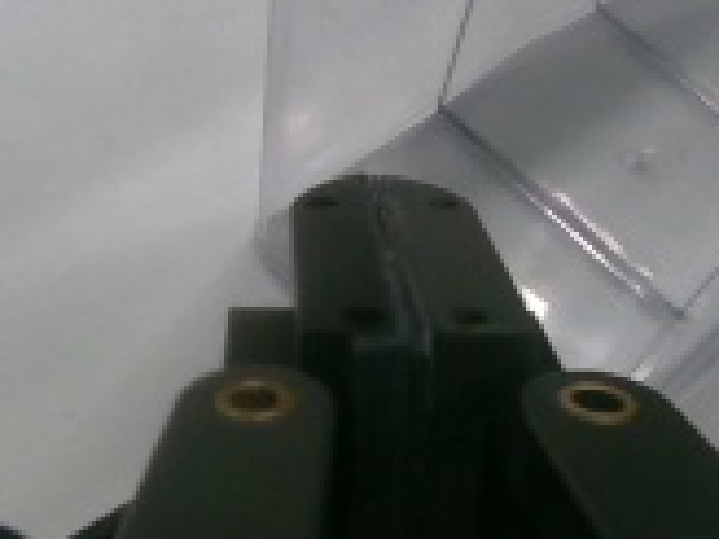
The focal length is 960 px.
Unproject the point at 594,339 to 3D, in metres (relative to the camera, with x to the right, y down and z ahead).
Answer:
(0.034, 0.011, 0.142)

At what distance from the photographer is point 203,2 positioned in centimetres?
17.2

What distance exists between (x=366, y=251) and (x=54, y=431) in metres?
0.050

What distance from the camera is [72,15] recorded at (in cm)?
16.5

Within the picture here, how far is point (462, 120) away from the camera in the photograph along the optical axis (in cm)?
16.4

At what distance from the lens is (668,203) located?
0.159m

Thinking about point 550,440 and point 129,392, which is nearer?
point 550,440

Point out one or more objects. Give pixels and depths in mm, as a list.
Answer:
- box (694,67): 179 mm

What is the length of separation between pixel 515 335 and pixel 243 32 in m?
0.100

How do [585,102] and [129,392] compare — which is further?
[585,102]

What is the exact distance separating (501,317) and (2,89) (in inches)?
3.98

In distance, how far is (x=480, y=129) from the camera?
0.537ft

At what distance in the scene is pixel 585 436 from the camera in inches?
3.03

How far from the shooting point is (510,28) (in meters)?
0.178

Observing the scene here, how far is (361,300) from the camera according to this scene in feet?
0.306

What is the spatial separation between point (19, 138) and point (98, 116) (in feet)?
0.042

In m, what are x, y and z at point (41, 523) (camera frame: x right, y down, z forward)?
(-0.040, 0.032, 0.114)
